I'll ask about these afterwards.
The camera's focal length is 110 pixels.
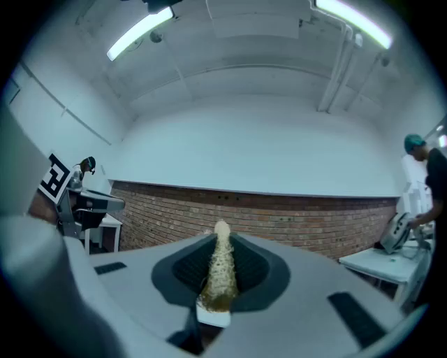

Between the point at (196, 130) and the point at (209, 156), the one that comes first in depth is the point at (209, 156).
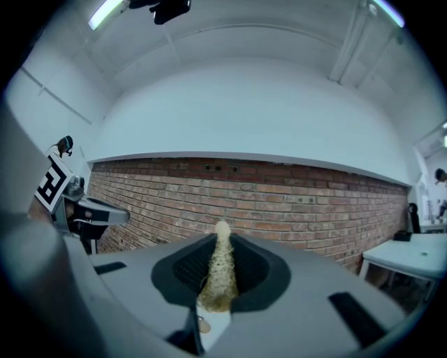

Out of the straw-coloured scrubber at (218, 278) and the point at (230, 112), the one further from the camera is the point at (230, 112).
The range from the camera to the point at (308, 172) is 63 cm.
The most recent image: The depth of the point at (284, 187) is 63 cm.
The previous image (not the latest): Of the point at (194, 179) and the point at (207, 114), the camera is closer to the point at (194, 179).
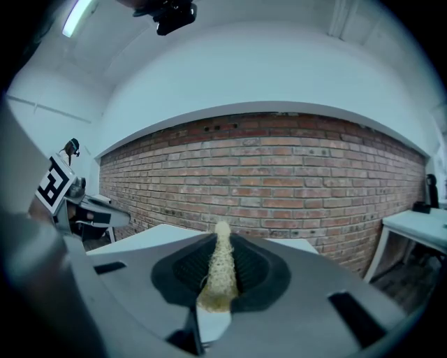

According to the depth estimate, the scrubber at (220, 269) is 8 cm from the camera.
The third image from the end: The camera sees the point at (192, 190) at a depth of 118 cm.
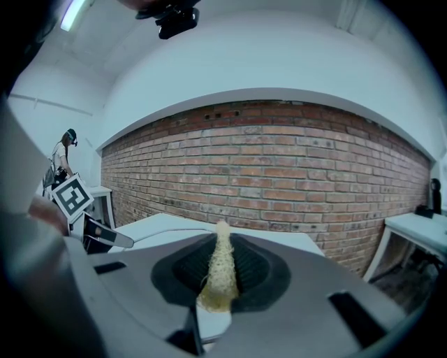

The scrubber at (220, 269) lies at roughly 8 cm from the camera.
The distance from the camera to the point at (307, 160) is 47 cm.
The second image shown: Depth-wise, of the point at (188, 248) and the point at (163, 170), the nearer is the point at (188, 248).
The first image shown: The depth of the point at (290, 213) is 93 cm.
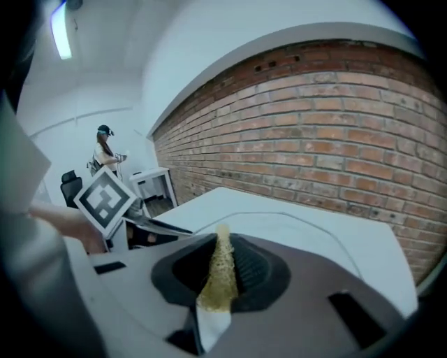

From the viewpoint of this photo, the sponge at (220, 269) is 8 cm away.
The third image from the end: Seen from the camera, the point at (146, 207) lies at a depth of 79 cm.
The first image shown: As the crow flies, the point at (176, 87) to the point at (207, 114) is 89 cm.
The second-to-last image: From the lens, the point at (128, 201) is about 89 cm away.
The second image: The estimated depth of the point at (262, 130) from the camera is 60 cm.
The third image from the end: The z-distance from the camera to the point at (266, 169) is 56 cm.
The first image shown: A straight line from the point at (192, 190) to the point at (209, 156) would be 43 cm long.
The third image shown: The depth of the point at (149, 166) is 79 cm.
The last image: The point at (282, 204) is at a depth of 38 cm.
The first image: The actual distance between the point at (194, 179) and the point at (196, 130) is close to 71 cm.
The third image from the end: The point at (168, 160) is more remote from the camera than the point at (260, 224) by 18 cm.
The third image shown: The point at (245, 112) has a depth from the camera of 54 cm.
